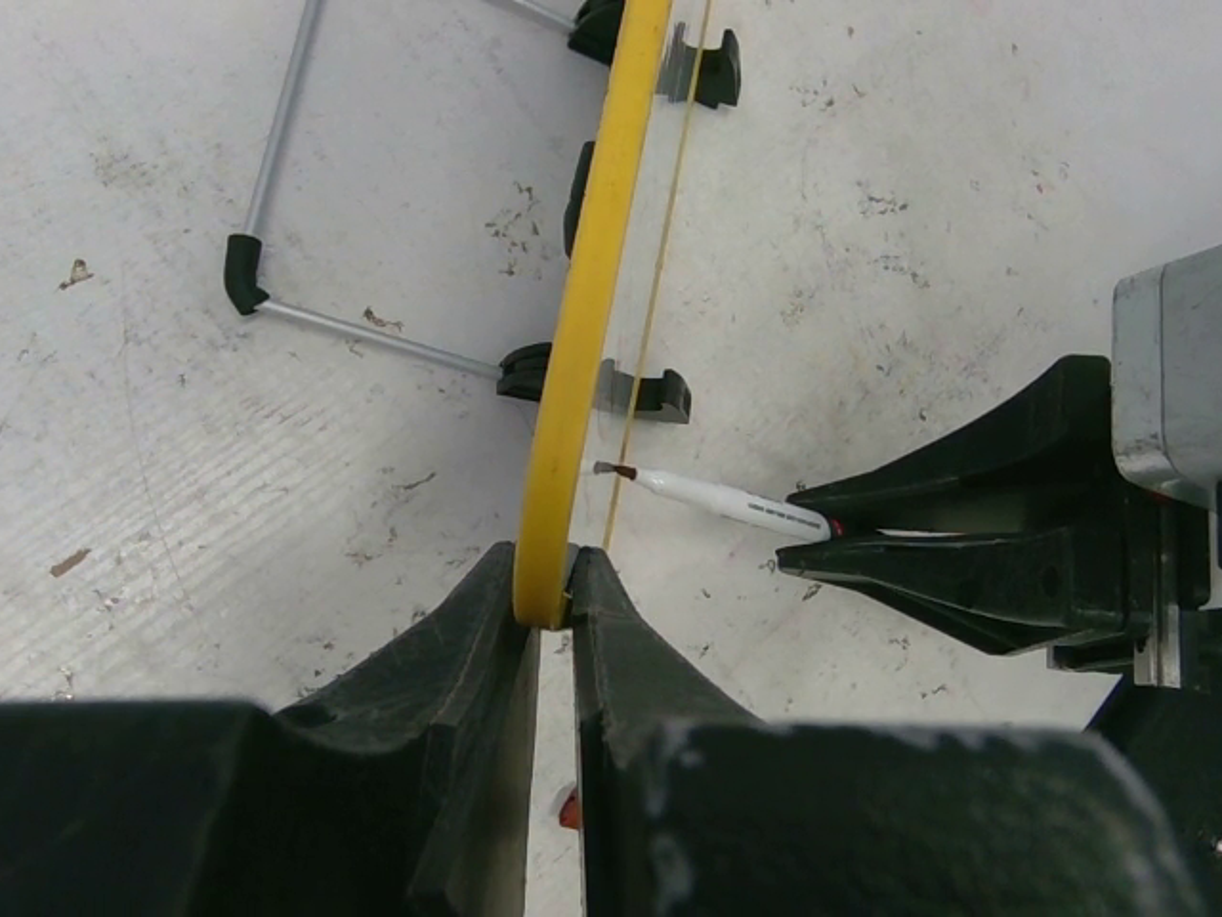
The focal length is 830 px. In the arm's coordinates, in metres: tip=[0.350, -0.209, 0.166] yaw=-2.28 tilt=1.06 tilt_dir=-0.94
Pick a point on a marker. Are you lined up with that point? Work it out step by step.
Marker: pixel (789, 520)
Where the gripper would land if it went straight down: (408, 567)
Gap right in the image ≈ 0.110 m
Gap up in the image ≈ 0.016 m
Image right, in the arm's axes = (cos(yaw), sin(yaw)) = (cos(-2.28), sin(-2.28)) = (-0.651, -0.759)
Image up, in the arm's axes = (-sin(yaw), cos(yaw)) = (0.759, -0.651)
Move = gap right × image right + gap up × image up = 0.110 × (-0.651, -0.759) + 0.016 × (0.759, -0.651) = (-0.059, -0.094) m
New position = tip + move = (0.350, -0.209) + (-0.059, -0.094) = (0.291, -0.303) m
Distance to move = √((-0.059)² + (-0.094)²) = 0.111 m
Lined up (within 0.02 m)? 0.111 ≥ 0.02, so no
